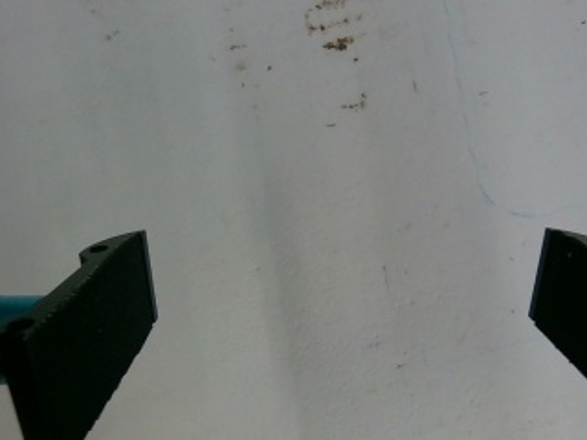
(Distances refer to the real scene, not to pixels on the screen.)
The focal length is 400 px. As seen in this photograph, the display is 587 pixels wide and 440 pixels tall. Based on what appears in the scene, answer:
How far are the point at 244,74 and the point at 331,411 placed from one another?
195 mm

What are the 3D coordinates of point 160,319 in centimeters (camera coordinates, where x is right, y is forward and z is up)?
(-7.3, 21.9, -5.5)

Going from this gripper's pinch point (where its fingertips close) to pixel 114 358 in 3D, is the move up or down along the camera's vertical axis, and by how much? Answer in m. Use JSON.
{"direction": "down", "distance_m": 0.021}

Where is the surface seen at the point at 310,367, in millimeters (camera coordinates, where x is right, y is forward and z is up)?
(10, 227, -84)

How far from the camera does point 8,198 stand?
21.0 centimetres

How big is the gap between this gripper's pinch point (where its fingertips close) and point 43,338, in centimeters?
7.2

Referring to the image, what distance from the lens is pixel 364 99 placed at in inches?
8.66

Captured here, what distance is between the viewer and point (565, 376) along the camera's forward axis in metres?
0.238

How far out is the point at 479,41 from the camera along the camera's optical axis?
0.222m

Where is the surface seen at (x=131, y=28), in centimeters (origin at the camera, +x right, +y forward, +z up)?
(-8.5, 20.8, 10.0)

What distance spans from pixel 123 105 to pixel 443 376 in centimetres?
23.5

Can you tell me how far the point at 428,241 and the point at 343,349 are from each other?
78mm

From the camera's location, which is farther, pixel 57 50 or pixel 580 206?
pixel 580 206

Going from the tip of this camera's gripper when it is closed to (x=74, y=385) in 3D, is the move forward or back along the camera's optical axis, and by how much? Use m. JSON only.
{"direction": "back", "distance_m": 0.045}

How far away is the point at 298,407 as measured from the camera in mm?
227

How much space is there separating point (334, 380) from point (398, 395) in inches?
1.55

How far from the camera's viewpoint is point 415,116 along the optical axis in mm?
223

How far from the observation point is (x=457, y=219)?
228mm

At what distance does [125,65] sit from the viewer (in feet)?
0.687

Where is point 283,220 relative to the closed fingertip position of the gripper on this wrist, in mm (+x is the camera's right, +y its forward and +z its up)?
(-16, 108, 6)

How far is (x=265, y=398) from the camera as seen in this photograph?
0.741ft

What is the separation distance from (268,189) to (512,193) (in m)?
0.141

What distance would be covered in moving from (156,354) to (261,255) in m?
0.079
